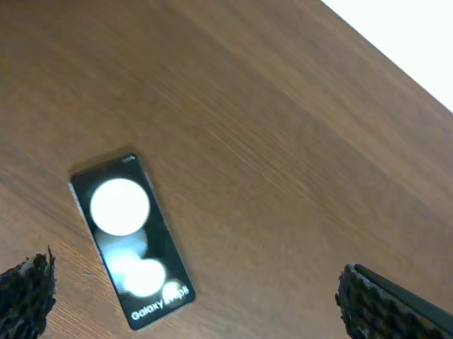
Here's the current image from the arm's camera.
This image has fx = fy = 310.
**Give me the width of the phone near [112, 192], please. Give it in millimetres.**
Approx. 69 millimetres

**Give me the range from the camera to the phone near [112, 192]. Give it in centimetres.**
Approx. 30.5 centimetres

